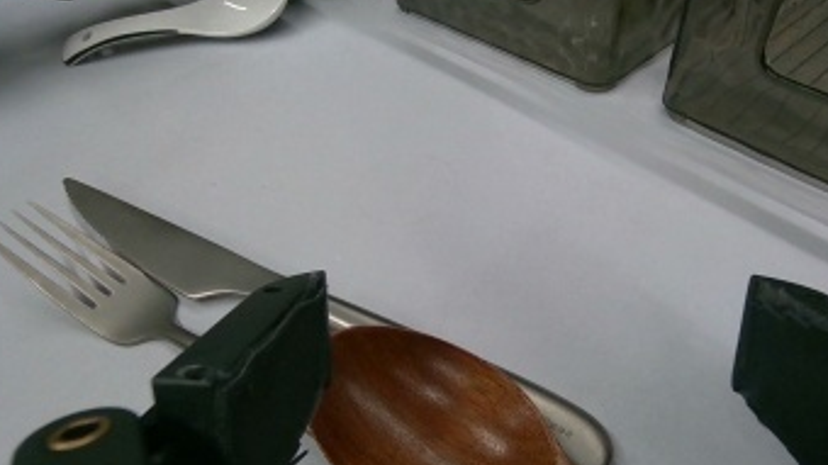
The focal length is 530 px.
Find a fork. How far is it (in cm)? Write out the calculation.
Position in the image: (122, 305)
Endpoints: (68, 313), (111, 251)
Span in the image = sqrt((111 - 68)**2 + (313 - 251)**2) = 75 px
True span ~ 2.6 cm
Distance from the camera = focal length * true span / span in the image = 530 * 2.6 / 75 = 18.4 cm
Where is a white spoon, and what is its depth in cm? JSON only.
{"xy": [242, 10], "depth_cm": 29.8}
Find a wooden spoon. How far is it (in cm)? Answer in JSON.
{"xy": [434, 439], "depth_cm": 12.2}
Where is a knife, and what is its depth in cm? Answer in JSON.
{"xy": [191, 264], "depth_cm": 18.0}
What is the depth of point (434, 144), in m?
0.220
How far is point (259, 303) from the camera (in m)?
0.080
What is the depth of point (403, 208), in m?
0.197
